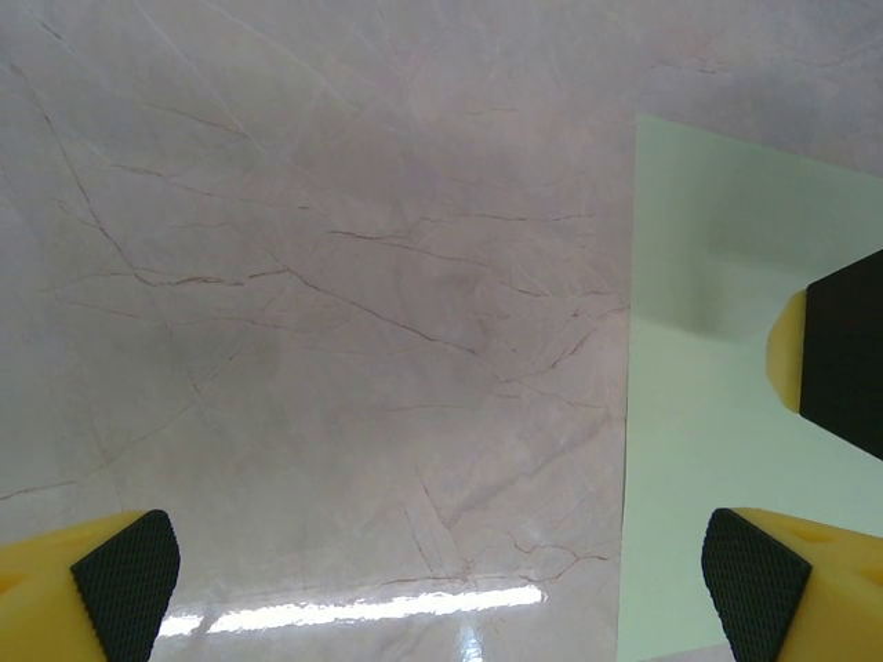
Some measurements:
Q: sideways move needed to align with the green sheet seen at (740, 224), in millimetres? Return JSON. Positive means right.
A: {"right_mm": 117}
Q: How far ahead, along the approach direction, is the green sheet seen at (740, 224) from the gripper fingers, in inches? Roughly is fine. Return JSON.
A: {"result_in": 5}
